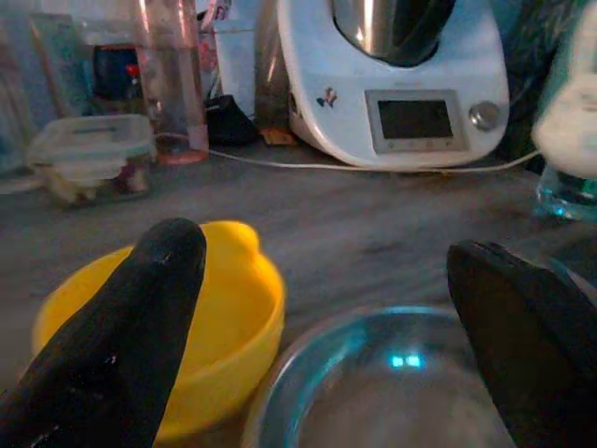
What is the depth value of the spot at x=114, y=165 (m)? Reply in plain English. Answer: The z-distance from the camera to the spot at x=114, y=165 is 0.353 m.
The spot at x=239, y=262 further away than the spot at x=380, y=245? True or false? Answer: false
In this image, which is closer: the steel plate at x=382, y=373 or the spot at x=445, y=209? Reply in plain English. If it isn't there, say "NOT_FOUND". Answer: Looking at the steel plate at x=382, y=373 and the spot at x=445, y=209, what sits nearer the lens is the steel plate at x=382, y=373.
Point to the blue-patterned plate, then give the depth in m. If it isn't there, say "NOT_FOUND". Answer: NOT_FOUND
